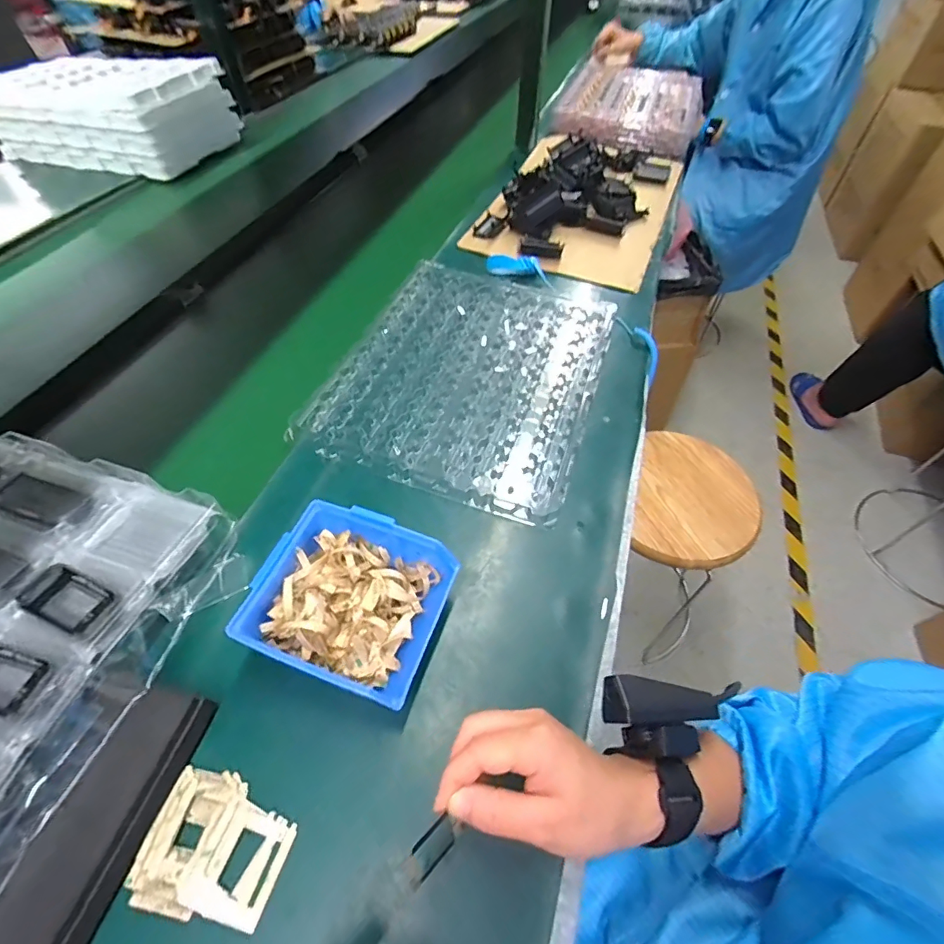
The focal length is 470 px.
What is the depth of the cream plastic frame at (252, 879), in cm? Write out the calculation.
Endpoints: (260, 808), (209, 921)
Real size ≈ 7.9 cm
Size in pixels = √((260 − 209)² + (921 − 808)²) = 124 px
Distance from the camera = focal length × real size / size in pixels = 470 × 7.9 / 124 = 29.9 cm
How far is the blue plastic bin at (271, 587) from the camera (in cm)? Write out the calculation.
Endpoints: (260, 567), (431, 640)
Real size ≈ 14.8 cm
Size in pixels = √((431 − 260)² + (640 − 567)²) = 186 px
Distance from the camera = focal length × real size / size in pixels = 470 × 14.8 / 186 = 37.4 cm
